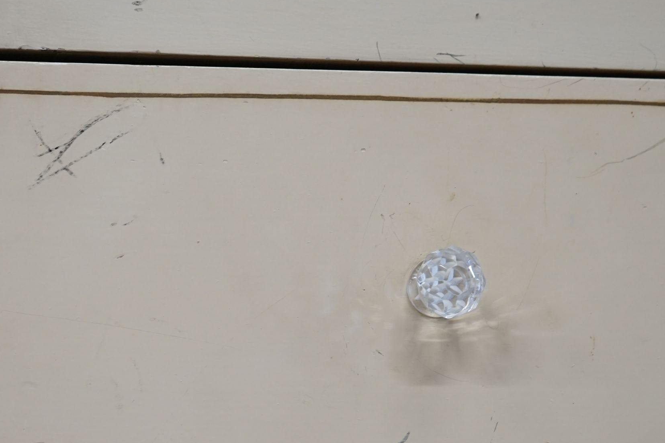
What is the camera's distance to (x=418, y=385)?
390 mm

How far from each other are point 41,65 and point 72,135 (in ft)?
0.14

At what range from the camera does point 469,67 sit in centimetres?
42

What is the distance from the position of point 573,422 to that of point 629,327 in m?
0.07

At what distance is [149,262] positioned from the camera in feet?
1.22

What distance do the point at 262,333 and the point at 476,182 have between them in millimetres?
155

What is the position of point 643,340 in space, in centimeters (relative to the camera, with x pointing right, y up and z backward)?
(19, -7, -41)

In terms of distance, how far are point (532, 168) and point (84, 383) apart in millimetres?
289

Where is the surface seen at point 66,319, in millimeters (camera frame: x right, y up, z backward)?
(-149, -55, -362)

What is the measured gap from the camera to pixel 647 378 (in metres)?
0.41

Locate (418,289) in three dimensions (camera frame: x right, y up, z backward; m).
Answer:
(0.05, -0.04, -0.39)

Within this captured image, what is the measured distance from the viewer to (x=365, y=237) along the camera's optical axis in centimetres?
39

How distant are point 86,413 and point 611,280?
318mm

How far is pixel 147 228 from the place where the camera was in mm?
374

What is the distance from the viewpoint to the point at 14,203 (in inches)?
14.4

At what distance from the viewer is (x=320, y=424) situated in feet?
1.24

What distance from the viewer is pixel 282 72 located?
15.6 inches

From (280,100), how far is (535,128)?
15 cm
